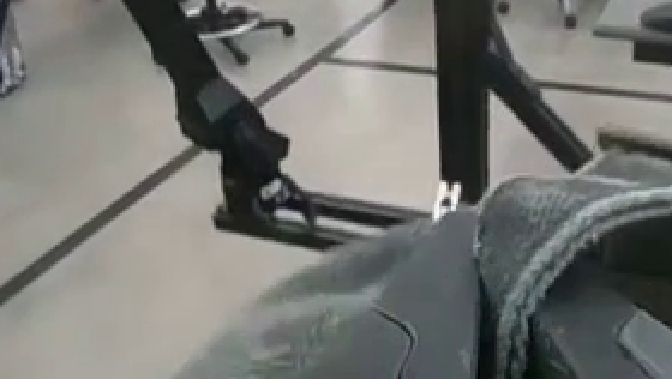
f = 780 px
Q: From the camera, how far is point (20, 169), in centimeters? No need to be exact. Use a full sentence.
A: The photo places point (20, 169) at a depth of 286 cm.
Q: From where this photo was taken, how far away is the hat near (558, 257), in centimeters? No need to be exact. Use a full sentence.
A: From the lens, the hat near (558, 257) is about 8 cm away.
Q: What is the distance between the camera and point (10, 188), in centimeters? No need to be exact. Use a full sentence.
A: From where the picture was taken, point (10, 188) is about 275 cm away.
